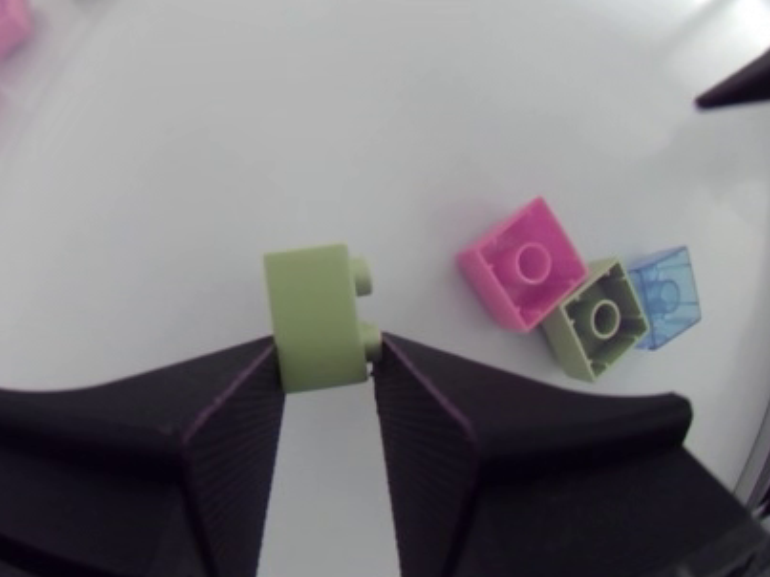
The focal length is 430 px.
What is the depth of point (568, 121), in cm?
15.8
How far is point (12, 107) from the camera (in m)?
0.153
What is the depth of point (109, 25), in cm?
16.1
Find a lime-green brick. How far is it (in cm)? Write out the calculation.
Position in the image: (329, 342)
Endpoints: (315, 249), (334, 385)
Size in pixels = √((334 - 315)² + (385 - 249)²) = 137 px
True size ≈ 3.0 cm
Distance = focal length × true size / size in pixels = 430 × 3.0 / 137 = 9.4 cm
